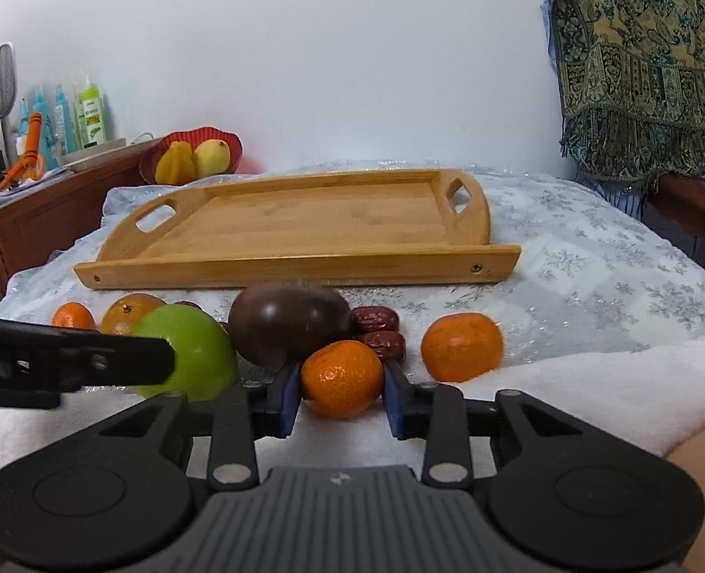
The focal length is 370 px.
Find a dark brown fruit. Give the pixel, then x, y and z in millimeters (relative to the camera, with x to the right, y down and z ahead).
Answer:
(292, 321), at (-27, 16, 166)

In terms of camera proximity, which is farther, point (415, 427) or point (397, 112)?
point (397, 112)

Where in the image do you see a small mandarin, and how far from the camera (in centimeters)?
(341, 375), 12.7 centimeters

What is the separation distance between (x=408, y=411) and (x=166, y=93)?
0.96 meters

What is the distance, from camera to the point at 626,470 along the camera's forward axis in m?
0.05

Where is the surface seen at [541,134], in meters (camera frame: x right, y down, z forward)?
(0.428, -0.338, 0.704)

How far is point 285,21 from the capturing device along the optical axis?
25.71 inches

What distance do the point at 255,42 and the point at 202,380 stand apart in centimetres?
80.4

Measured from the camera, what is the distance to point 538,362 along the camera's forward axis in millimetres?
157

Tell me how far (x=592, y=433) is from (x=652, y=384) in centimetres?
10.4

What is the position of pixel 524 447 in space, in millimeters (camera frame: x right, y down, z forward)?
(34, 32, 63)

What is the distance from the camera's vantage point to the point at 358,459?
135 millimetres

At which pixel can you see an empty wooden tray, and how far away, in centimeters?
(296, 269), 25.7 centimeters

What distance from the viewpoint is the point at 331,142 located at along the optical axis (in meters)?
0.78

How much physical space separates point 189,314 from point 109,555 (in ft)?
0.50

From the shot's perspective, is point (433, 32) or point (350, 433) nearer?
point (350, 433)

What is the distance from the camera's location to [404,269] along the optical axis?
247mm

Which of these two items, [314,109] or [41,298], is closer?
[41,298]

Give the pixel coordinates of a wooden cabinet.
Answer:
[24, 219]

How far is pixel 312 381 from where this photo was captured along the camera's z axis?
0.13 metres

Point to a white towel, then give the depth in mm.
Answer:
[595,387], 132 mm

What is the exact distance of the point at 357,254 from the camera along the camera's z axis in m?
0.24

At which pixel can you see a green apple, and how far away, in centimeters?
[196, 348], 16.1 centimeters
